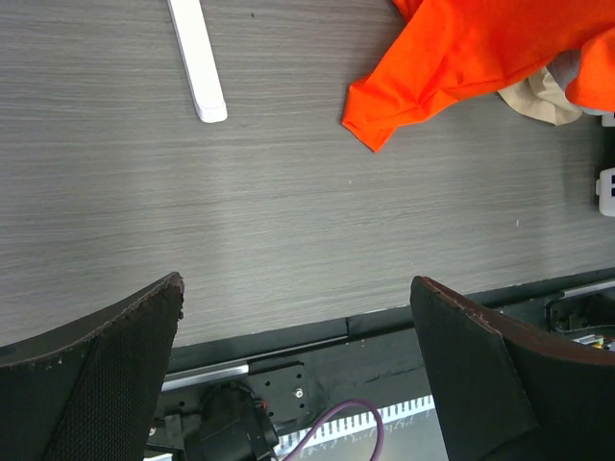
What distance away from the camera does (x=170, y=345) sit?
0.13 metres

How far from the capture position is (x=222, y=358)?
0.45 m

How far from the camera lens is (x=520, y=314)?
590 millimetres

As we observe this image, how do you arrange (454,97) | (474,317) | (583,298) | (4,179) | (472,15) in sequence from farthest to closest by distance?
(583,298)
(454,97)
(472,15)
(4,179)
(474,317)

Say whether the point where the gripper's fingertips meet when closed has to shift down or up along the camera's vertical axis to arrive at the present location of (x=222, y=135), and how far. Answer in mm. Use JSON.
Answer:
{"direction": "up", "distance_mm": 129}

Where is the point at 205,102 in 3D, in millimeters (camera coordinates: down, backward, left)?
(-139, -400, 110)

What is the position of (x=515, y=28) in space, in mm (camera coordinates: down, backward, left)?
(-204, -372, -207)

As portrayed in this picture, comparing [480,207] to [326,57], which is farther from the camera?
[480,207]

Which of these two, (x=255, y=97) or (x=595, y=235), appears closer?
(x=255, y=97)

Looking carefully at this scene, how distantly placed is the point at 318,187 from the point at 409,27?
21.2cm

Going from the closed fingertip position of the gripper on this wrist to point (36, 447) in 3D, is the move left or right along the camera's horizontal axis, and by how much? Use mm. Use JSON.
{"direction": "left", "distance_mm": 46}

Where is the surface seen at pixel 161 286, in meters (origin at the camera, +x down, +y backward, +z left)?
(0.018, -0.126, 0.049)

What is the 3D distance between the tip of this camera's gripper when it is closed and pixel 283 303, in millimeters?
327

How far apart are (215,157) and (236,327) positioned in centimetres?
20.2

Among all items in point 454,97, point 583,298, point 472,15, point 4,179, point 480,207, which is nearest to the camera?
point 4,179

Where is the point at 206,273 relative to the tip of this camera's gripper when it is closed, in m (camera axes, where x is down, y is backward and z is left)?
(0.029, -0.287, 0.115)

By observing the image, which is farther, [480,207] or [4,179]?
[480,207]

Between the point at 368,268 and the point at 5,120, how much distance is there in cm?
43.0

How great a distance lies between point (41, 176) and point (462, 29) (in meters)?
0.48

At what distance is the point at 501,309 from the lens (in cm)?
57.7

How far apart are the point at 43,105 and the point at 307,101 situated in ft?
0.92

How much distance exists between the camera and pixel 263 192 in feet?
1.48

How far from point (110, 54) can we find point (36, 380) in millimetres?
419

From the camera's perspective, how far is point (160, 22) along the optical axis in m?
0.40

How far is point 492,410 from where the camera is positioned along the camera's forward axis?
0.283 feet

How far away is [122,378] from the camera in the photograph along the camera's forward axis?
0.10m

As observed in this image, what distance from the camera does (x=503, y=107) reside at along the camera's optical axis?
1.799ft
